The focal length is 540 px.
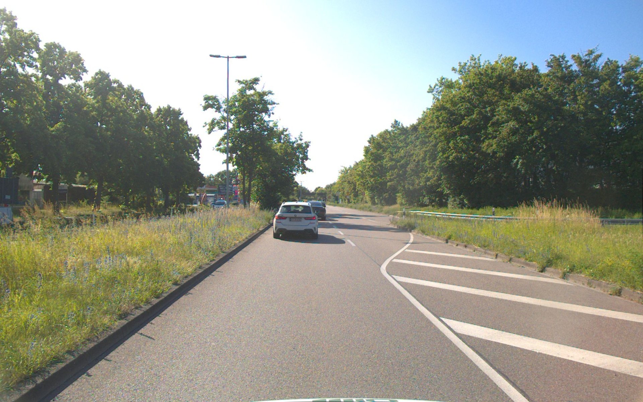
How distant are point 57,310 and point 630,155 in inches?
1587

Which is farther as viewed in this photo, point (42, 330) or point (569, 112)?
point (569, 112)

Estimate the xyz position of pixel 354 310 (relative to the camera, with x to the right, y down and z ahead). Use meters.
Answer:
(0.38, 1.51, 7.62)

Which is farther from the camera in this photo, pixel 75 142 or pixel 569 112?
pixel 75 142

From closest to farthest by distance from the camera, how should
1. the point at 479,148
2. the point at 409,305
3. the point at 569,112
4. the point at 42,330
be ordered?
the point at 42,330 < the point at 409,305 < the point at 569,112 < the point at 479,148

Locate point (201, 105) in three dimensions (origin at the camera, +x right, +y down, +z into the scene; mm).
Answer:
(-9793, -6926, 42408)

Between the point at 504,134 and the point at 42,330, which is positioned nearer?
the point at 42,330

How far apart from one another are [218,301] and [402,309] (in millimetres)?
2777

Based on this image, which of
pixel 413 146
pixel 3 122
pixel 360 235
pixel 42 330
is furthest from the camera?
pixel 413 146

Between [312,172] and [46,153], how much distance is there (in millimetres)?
36897

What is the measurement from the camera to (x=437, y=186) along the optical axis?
59.2 metres

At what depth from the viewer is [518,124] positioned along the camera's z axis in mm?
43084

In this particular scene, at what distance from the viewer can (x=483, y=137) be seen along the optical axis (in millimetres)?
48237

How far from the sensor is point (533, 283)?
10.5 metres

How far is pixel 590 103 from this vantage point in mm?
40213

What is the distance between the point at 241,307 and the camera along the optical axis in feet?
25.7

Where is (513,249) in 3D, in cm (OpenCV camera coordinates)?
(513, 136, 1486)

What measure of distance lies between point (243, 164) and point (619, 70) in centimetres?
3035

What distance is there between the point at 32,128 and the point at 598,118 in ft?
138

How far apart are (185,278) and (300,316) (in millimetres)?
3327

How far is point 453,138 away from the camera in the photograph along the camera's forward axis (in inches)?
2089

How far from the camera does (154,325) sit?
6593mm

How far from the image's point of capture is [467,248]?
18290 mm
